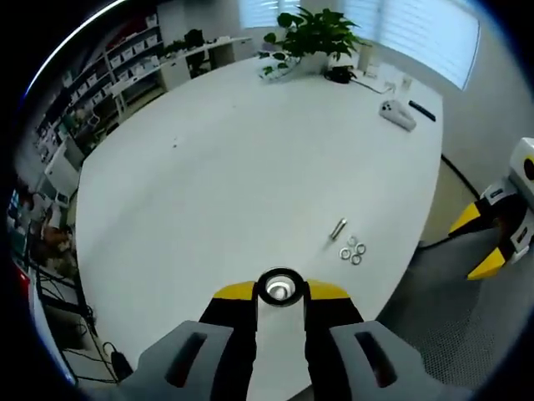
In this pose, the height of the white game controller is 0.05 m.
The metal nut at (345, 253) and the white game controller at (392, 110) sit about 0.50 m from each other.
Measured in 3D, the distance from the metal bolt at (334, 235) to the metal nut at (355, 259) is 0.06 m.
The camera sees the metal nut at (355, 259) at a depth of 0.26 m.
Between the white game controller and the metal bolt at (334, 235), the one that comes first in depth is the metal bolt.
